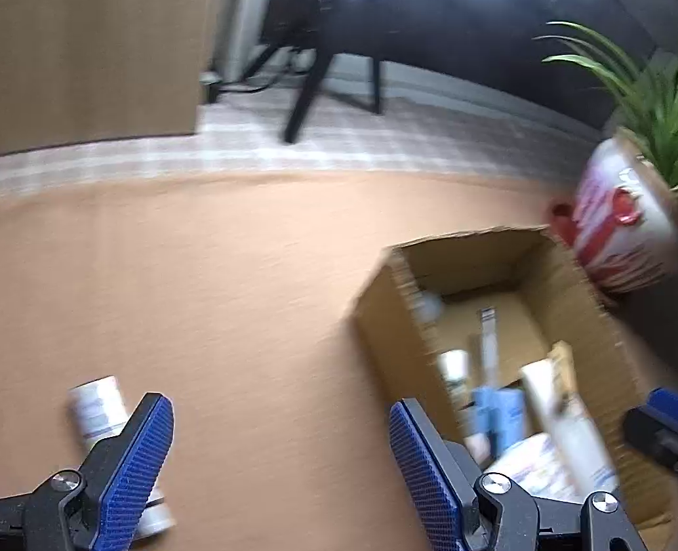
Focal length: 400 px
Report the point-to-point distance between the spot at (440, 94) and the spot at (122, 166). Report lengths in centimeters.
45.5
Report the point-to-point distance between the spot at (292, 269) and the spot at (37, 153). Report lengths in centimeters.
23.7
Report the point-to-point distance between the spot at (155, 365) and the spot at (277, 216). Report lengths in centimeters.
14.1
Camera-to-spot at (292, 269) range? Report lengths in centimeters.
26.8
